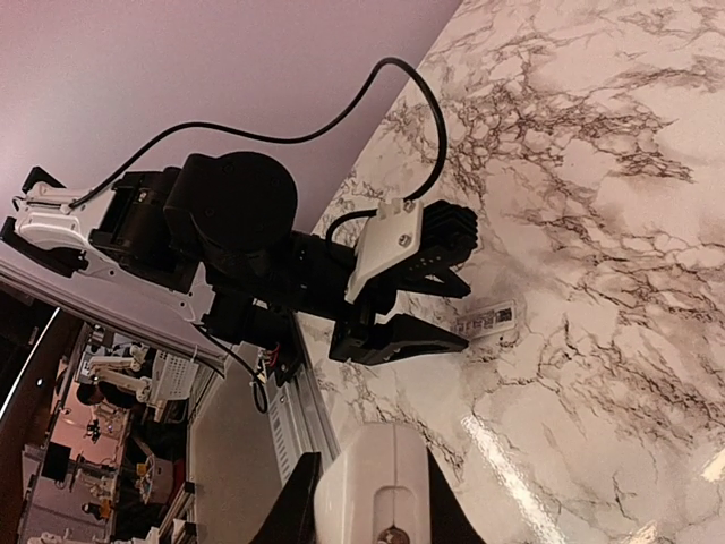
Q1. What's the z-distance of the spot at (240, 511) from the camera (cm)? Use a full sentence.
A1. The depth of the spot at (240, 511) is 51.3 centimetres.

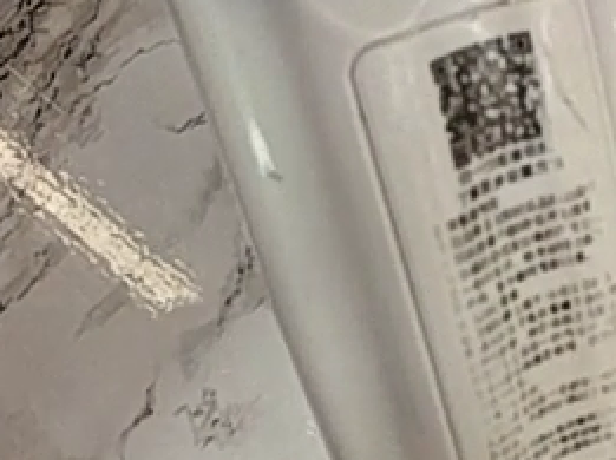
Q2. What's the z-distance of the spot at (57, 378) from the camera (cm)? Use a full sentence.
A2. The depth of the spot at (57, 378) is 21.2 centimetres.

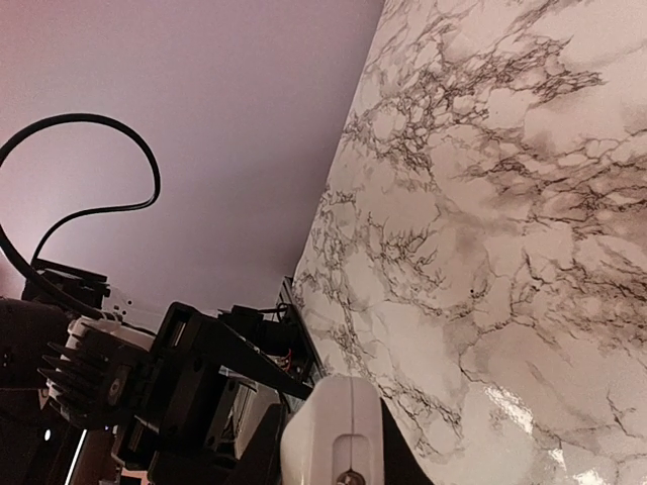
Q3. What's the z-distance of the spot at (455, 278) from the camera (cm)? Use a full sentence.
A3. The depth of the spot at (455, 278) is 27.7 centimetres.

